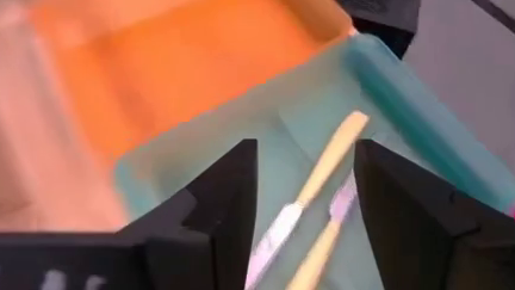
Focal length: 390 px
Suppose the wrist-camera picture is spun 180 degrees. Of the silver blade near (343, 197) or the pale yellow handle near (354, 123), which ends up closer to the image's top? the silver blade
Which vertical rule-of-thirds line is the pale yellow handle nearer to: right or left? right
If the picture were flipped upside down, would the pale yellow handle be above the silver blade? no
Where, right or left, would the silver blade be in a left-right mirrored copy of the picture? left
